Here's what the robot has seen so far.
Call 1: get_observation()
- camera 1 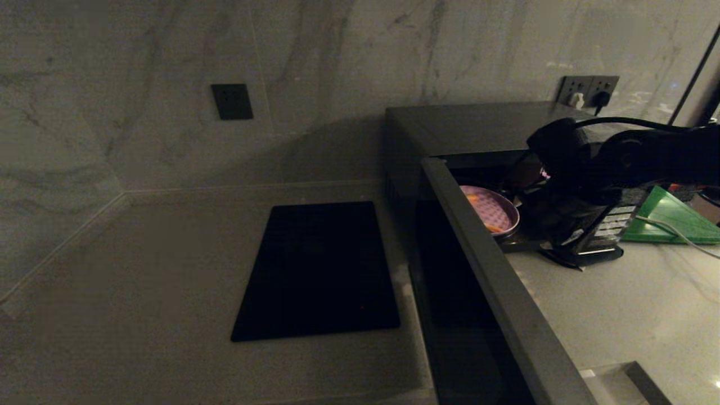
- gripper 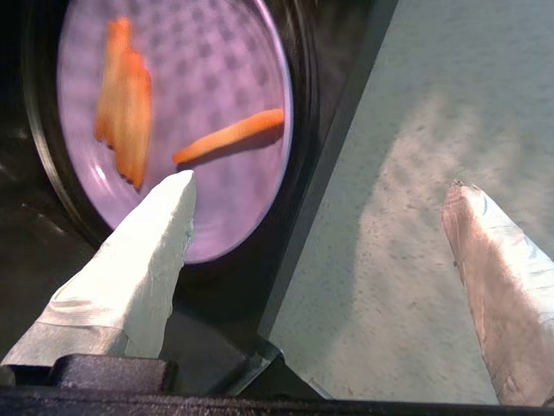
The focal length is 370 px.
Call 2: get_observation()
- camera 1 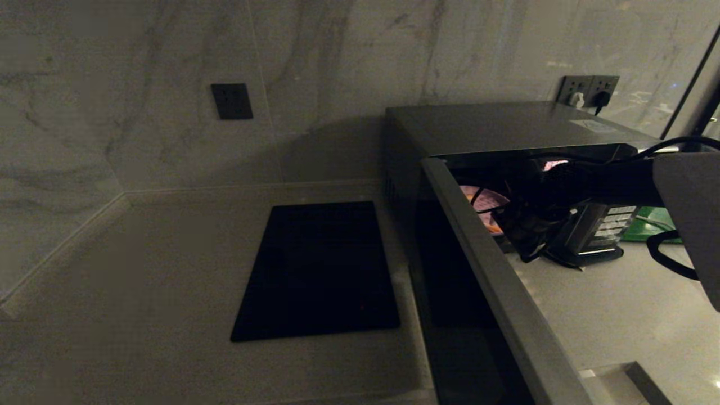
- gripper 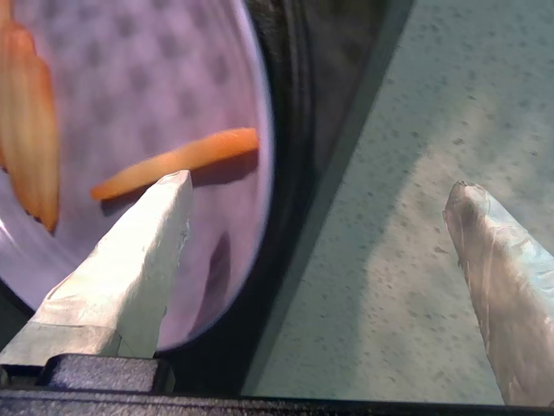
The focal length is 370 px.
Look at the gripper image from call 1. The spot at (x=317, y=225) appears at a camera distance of 28.0 cm.
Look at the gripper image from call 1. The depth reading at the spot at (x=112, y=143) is 29.1 cm.
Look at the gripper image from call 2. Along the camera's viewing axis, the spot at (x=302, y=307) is 21.4 cm out.
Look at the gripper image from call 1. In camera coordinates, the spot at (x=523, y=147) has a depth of 20.4 cm.
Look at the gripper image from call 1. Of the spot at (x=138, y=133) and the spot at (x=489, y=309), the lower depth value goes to the spot at (x=489, y=309).
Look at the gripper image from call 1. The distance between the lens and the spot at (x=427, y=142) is 23.0 cm.
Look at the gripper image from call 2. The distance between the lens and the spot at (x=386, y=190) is 17.6 cm.
